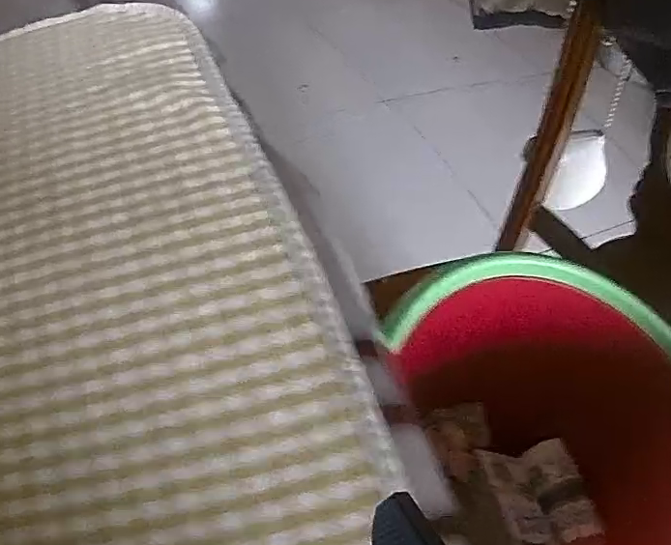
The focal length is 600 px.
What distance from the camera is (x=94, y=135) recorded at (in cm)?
28.4

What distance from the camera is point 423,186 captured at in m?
1.392

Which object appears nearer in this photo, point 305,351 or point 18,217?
point 305,351

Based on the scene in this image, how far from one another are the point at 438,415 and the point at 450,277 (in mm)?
126

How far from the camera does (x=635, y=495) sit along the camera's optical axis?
1.193 ft

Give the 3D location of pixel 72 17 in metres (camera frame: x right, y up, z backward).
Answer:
(-0.175, 0.190, -0.370)

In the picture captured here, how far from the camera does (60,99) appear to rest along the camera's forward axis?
1.005 ft

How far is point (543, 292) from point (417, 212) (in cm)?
99.0

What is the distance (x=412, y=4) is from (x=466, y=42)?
0.292 metres

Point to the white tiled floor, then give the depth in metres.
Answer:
[328, 15], 1.903 metres

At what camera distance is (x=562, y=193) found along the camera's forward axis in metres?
0.669

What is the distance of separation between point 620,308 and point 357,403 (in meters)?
0.242

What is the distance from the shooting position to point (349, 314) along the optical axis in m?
0.227

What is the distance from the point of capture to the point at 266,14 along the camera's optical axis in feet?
6.264

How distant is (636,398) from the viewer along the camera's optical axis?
0.367m

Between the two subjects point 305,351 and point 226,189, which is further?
point 226,189

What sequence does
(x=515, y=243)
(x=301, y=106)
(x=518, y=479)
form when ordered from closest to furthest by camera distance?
1. (x=518, y=479)
2. (x=515, y=243)
3. (x=301, y=106)

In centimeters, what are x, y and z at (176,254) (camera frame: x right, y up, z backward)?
(-6.4, 0.8, -23.6)
